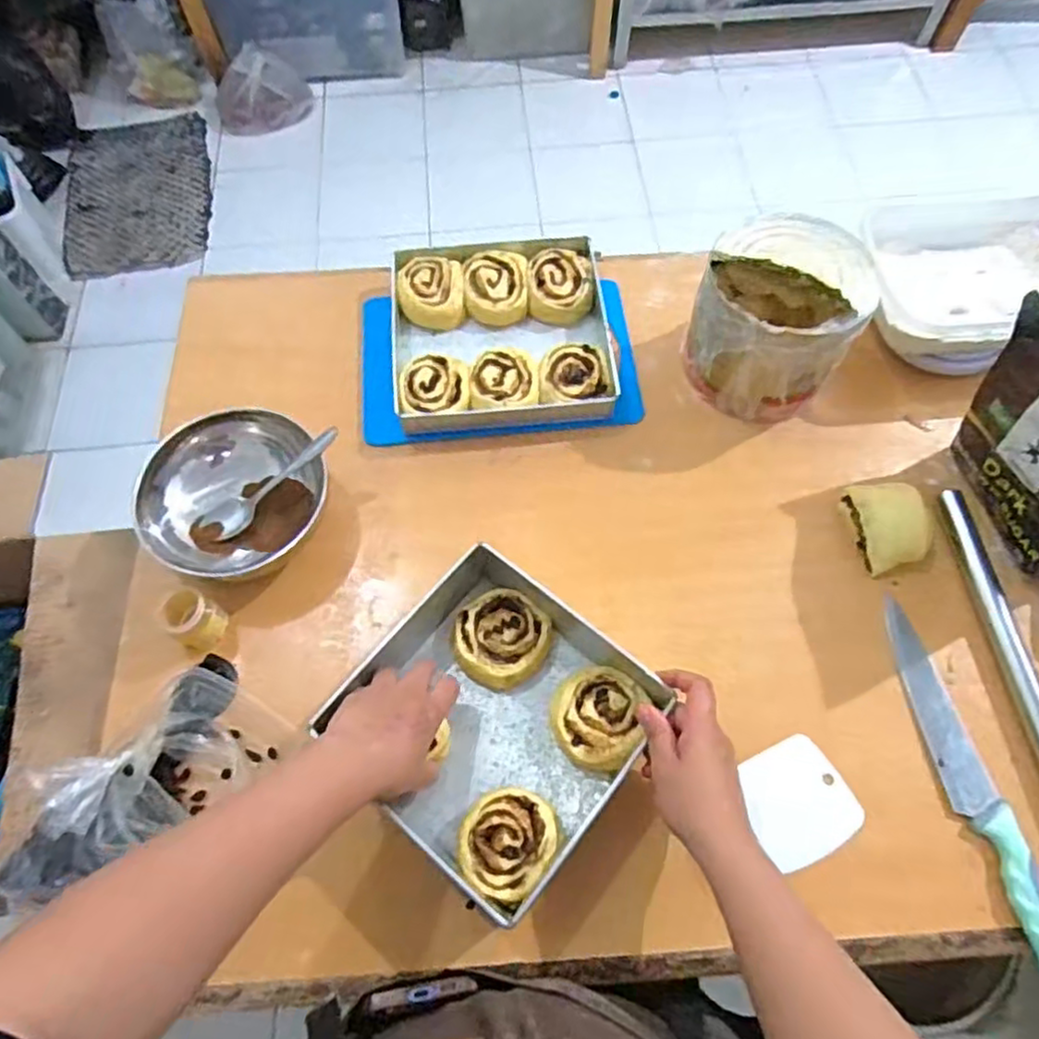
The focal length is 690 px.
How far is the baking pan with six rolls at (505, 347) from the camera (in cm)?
74.7
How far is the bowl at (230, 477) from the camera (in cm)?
64.5
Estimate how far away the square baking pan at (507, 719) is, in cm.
56.4
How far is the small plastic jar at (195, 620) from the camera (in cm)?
61.0
